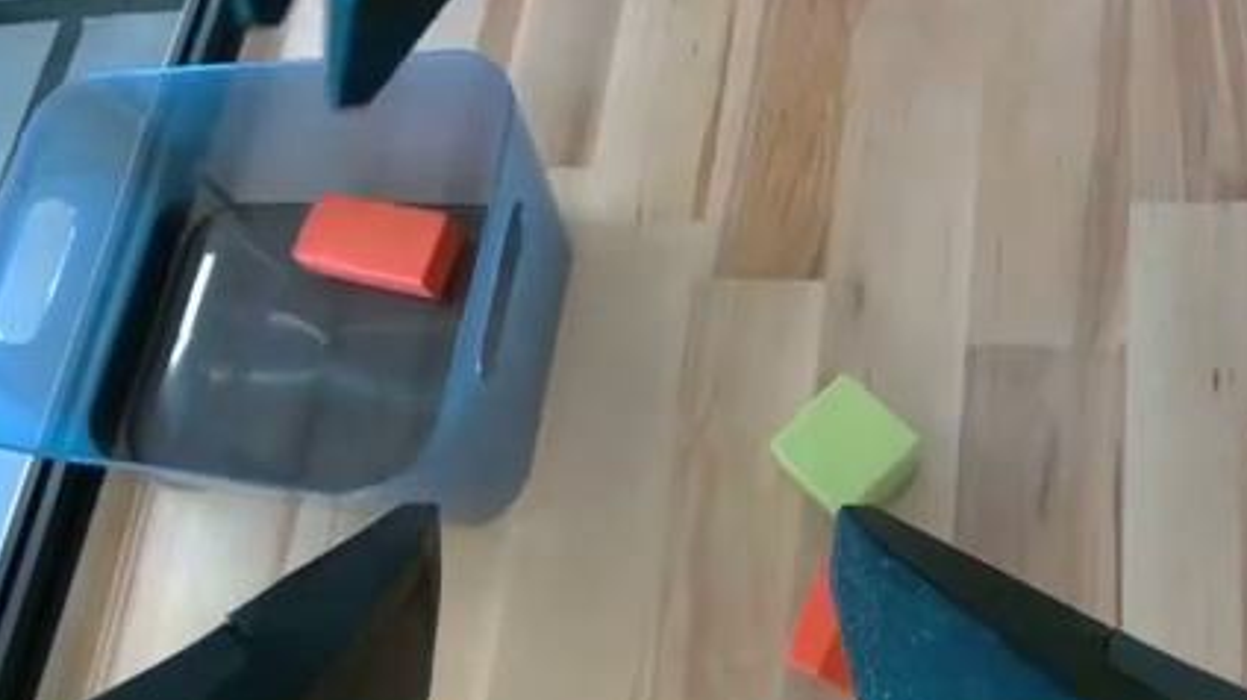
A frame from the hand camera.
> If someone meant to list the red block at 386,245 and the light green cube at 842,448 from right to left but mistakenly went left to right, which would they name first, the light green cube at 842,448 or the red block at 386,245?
the red block
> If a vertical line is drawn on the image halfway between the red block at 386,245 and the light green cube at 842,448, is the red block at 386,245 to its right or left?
left
